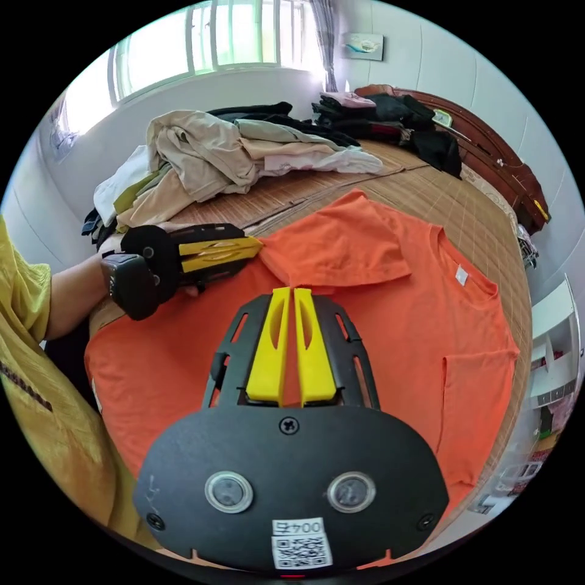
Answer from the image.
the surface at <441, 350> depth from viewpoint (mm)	197
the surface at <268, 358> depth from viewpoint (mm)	73
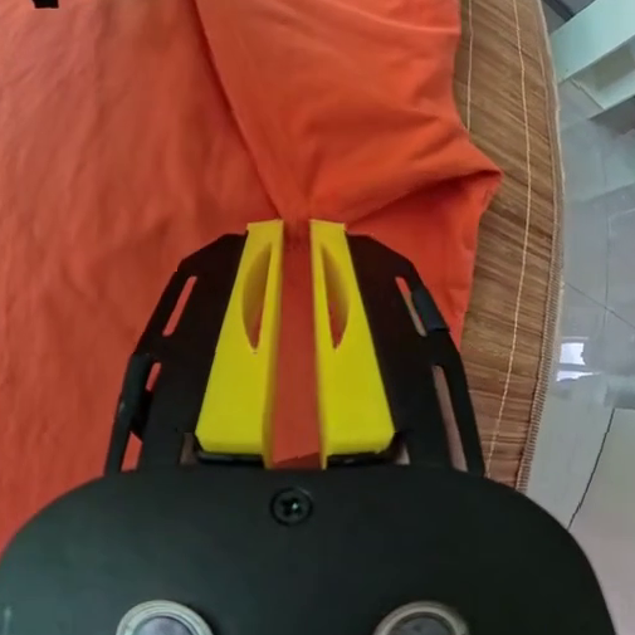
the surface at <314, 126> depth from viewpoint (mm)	183
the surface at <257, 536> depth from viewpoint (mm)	48
